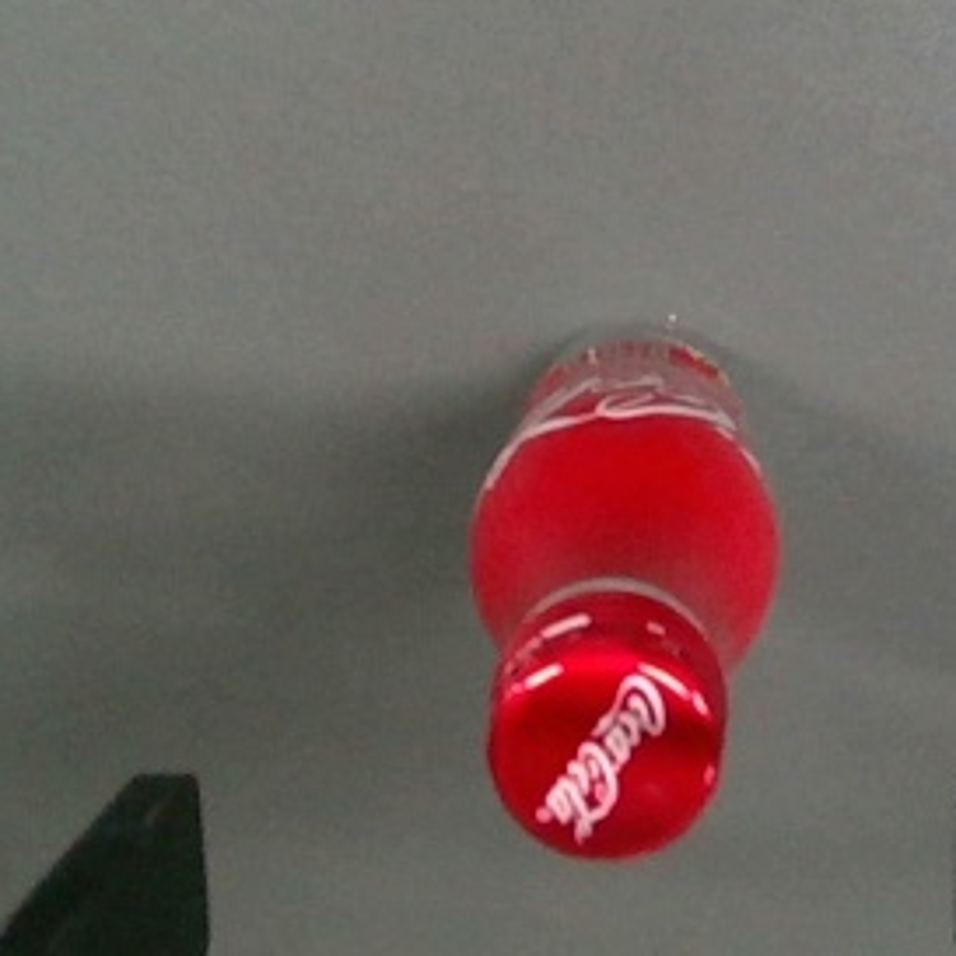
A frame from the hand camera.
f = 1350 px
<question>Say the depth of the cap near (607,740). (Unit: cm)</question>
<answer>15.0 centimeters</answer>
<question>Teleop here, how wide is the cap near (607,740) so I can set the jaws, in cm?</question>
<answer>2.6 centimeters</answer>
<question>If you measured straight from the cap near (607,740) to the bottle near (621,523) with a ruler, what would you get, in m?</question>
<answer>0.046 meters</answer>
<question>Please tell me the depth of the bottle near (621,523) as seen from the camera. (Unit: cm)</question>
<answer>19.3 centimeters</answer>
